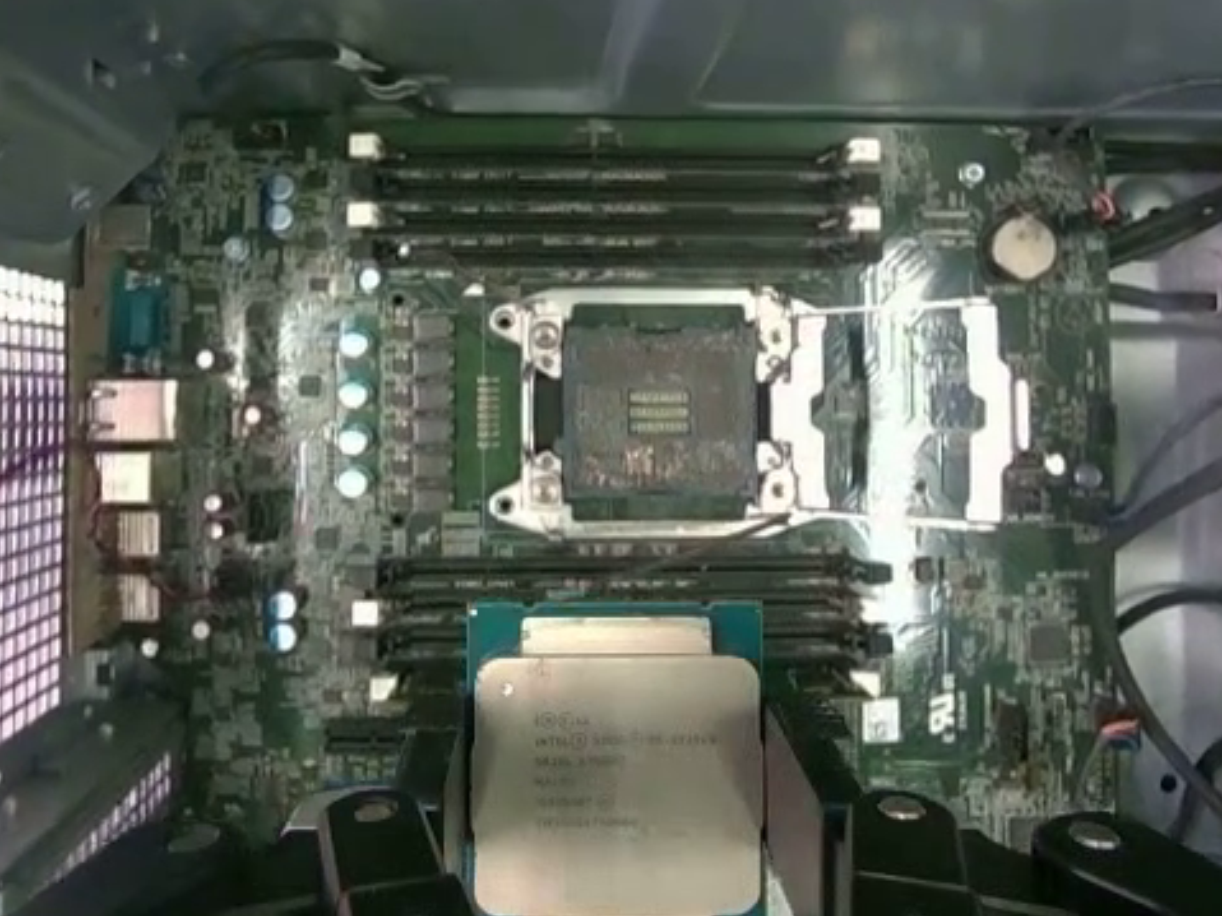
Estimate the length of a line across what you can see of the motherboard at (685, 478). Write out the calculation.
Real size ≈ 30.2 cm
Opposite edges: (97, 473), (1109, 483)
Size in pixels = √((1109 − 97)² + (483 − 473)²) = 1012 px
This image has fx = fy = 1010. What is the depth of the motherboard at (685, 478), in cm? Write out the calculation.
Depth = focal length × real size ÷ size in pixels = 1010 × 30.2 ÷ 1012 = 30.1 cm
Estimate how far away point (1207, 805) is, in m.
0.294
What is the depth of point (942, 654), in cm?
31.1
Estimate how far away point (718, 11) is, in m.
0.232
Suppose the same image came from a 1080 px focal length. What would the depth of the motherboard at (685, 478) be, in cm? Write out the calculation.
Depth = focal length × real size ÷ size in pixels = 1080 × 30.2 ÷ 1012 = 32.2 cm
